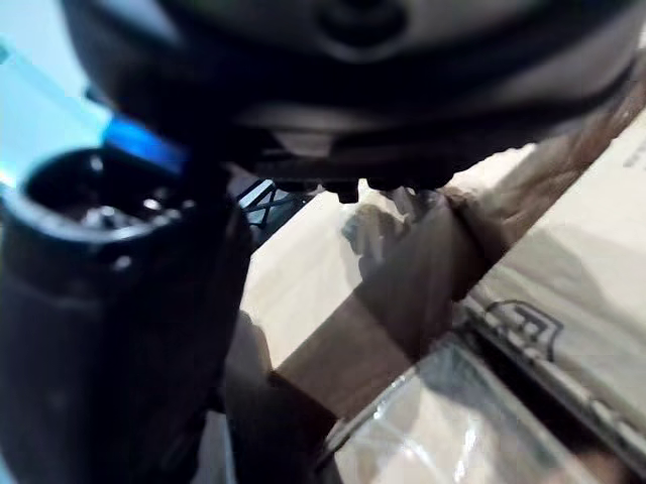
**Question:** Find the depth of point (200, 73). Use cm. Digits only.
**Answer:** 4.5

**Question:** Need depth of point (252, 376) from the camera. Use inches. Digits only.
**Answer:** 4.0

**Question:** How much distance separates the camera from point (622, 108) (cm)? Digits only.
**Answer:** 11.5

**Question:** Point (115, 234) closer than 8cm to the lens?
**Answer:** yep

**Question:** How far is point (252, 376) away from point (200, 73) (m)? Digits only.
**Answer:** 0.089

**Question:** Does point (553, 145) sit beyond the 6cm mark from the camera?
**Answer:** yep

